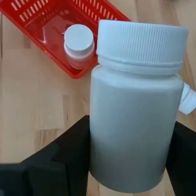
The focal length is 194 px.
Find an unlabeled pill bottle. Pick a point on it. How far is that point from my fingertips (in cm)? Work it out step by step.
Where the fingertips would meet: at (126, 124), depth ≈ 11.0 cm
Unlabeled pill bottle: at (135, 101), depth ≈ 6.8 cm
Ahead = object depth - fingertip depth = 6.8 - 11.0 = -4.2 cm
Right of the fingertips ≈ 0.0 cm
Down from the fingertips ≈ -1.5 cm
Distance = √(ahead² + right² + down²) = √((-4.2)² + 0.0² + (-1.5)²) = 4.5 cm
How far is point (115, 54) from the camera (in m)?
0.068
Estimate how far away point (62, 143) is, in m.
0.072
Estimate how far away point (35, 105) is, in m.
0.284
